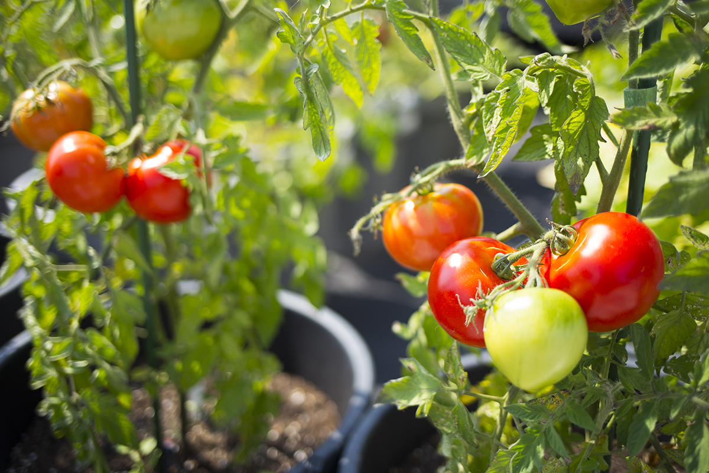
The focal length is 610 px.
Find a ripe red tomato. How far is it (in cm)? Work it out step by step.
Pixel: (611, 270)
Opposite edges: (599, 331), (620, 212)
Size in the image = sqrt((620 - 599)**2 + (331 - 212)**2) = 121 px
Actual size ~ 7.0 cm
Distance = focal length * actual size / size in the image = 610 * 7.0 / 121 = 35.3 cm
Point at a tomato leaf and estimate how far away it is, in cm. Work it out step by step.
Pixel: (582, 135)
Opposite edges: (573, 193), (589, 82)
Size in the image = sqrt((589 - 573)**2 + (193 - 82)**2) = 112 px
Actual size ~ 6.6 cm
Distance = focal length * actual size / size in the image = 610 * 6.6 / 112 = 35.9 cm
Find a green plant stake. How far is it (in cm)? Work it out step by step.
Pixel: (641, 135)
Opposite edges: (633, 213), (651, 22)
Size in the image = sqrt((651 - 633)**2 + (213 - 22)**2) = 192 px
Actual size ~ 12.5 cm
Distance = focal length * actual size / size in the image = 610 * 12.5 / 192 = 39.7 cm
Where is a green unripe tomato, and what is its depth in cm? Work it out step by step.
Pixel: (535, 336)
Opposite edges: (490, 354), (584, 317)
Size in the image = sqrt((584 - 490)**2 + (354 - 317)**2) = 101 px
Actual size ~ 5.4 cm
Distance = focal length * actual size / size in the image = 610 * 5.4 / 101 = 32.6 cm
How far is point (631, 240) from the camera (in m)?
0.352
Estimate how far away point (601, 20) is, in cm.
39.7
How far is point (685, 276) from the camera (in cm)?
32.4
